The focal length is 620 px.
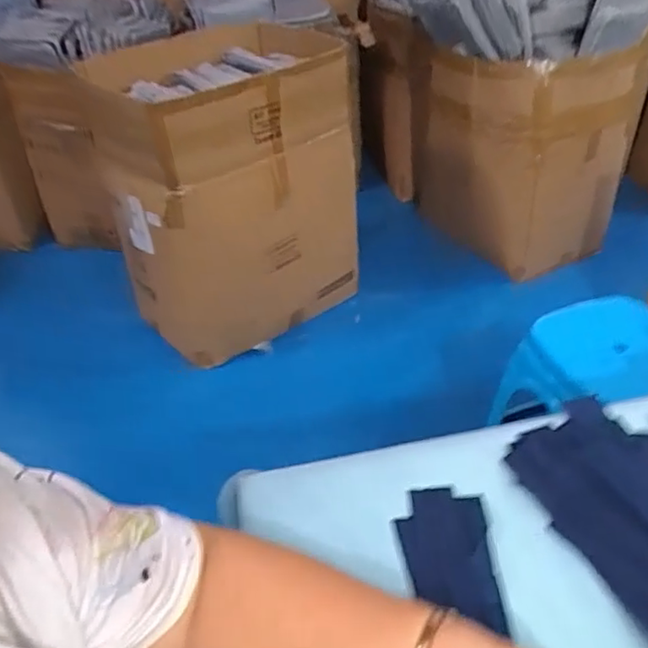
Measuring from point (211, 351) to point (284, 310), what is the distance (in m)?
0.24

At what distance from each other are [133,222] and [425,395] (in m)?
0.93

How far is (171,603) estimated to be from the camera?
35.5 centimetres

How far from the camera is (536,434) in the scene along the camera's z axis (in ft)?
1.93

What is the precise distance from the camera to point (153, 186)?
142.1 centimetres

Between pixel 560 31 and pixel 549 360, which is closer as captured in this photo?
pixel 549 360

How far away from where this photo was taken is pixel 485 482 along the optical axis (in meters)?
0.54

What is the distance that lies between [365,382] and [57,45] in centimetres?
126.4

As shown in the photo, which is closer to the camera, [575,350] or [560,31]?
[575,350]

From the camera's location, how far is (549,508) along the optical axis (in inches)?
20.33

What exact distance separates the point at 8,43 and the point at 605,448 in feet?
6.26

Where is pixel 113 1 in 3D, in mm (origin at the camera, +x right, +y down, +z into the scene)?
(-690, -1058, 2085)

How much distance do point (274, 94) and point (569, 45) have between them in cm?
96.0

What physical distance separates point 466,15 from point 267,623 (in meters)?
1.67

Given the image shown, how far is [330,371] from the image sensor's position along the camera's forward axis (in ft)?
6.00

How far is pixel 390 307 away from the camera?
200.9cm

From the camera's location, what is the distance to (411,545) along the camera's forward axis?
50.3 cm

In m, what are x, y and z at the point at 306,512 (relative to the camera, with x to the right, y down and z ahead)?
(-0.015, 0.164, 0.533)

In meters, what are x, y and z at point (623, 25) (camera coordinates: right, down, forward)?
(0.826, -0.823, 1.704)

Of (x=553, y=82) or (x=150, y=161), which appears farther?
(x=553, y=82)

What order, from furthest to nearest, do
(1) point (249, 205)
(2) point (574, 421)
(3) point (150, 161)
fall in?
1. (1) point (249, 205)
2. (3) point (150, 161)
3. (2) point (574, 421)

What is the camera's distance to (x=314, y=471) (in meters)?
0.55

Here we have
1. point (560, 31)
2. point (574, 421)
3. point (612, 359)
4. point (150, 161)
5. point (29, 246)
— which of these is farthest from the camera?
point (29, 246)
